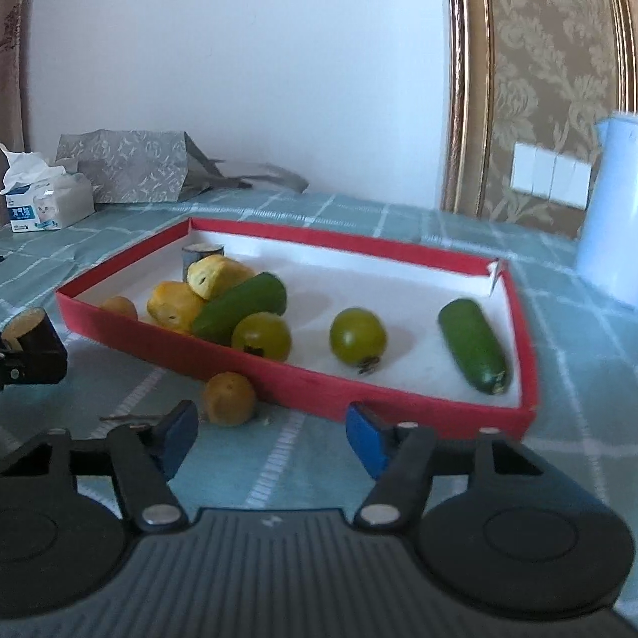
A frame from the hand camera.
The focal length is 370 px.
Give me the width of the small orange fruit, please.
Roughly 2.7 centimeters.
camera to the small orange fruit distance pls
Roughly 17.3 centimeters.
